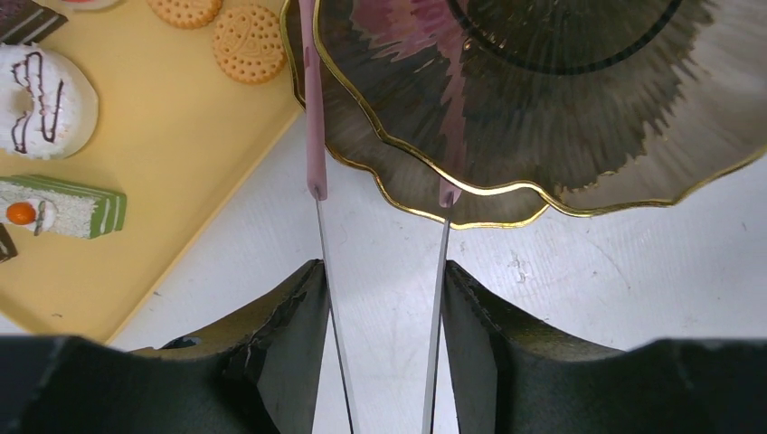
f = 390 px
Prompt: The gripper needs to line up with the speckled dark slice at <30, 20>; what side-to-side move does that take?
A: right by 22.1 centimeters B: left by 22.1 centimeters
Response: B

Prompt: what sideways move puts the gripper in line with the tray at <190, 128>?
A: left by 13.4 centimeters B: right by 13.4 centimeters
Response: A

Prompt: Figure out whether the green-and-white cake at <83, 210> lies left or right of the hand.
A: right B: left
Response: B

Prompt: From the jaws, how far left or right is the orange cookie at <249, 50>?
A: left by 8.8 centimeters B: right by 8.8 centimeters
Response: A

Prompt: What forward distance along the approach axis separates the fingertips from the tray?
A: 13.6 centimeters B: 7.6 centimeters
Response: A

